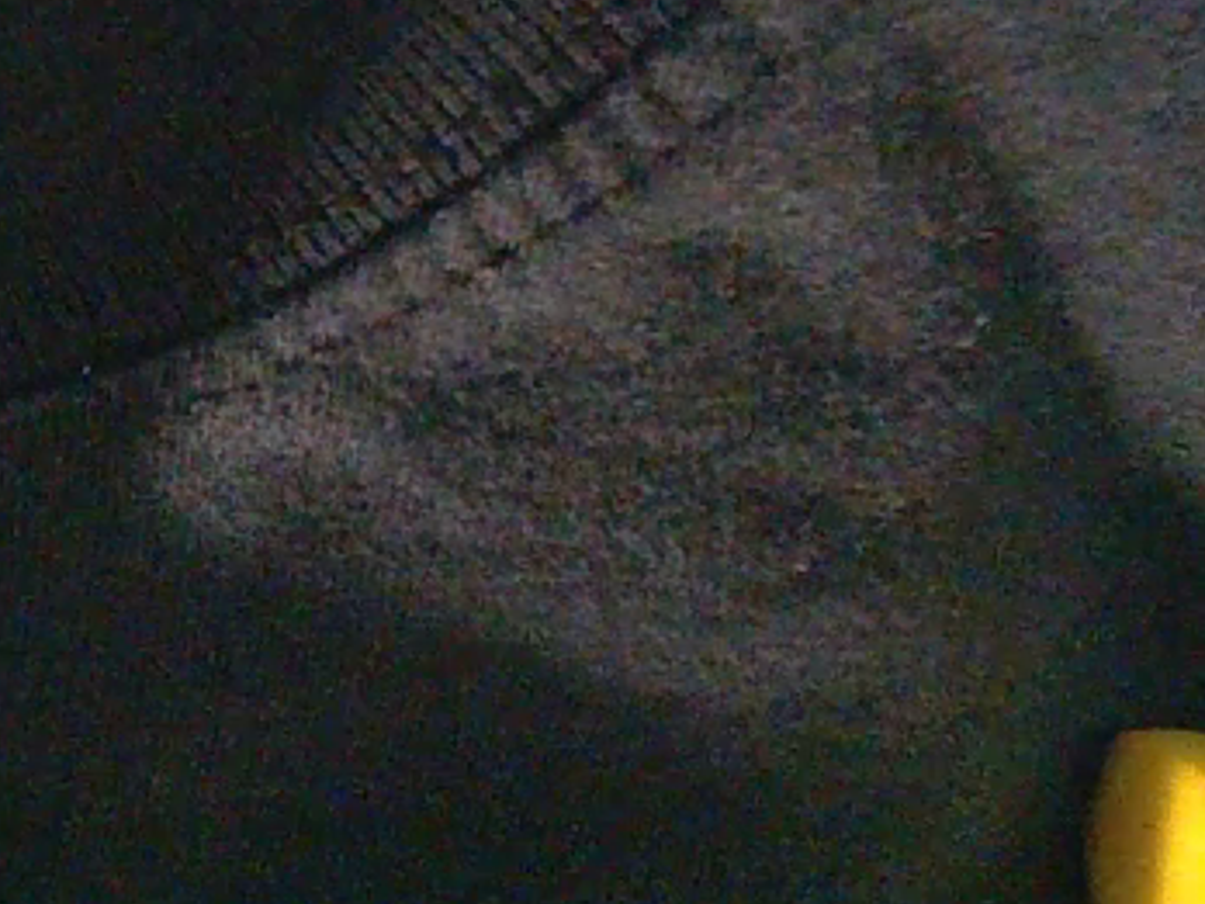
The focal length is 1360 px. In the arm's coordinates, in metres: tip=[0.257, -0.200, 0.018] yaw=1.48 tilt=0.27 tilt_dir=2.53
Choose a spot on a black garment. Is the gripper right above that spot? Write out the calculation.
Black garment: pixel (583, 500)
Spot straight below the gripper: (464, 789)
Gap right in the image ≈ 0.008 m
Gap up in the image ≈ 0.022 m
Image right, in the arm's axes = (cos(yaw), sin(yaw)) = (cos(1.48), sin(1.48)) = (0.091, 0.996)
Image up, in the arm's axes = (-sin(yaw), cos(yaw)) = (-0.996, 0.091)
Move = gap right * image right + gap up * image up = 0.008 * (0.091, 0.996) + 0.022 * (-0.996, 0.091) = (-0.021, 0.010) m
Goal = tip + move = (0.257, -0.200) + (-0.021, 0.010) = (0.236, -0.190) m
Length of the move = sqrt((-0.021)^2 + 0.010^2) = 0.023 m
Lined up (within 0.02 m)? 0.023 >= 0.02, so no
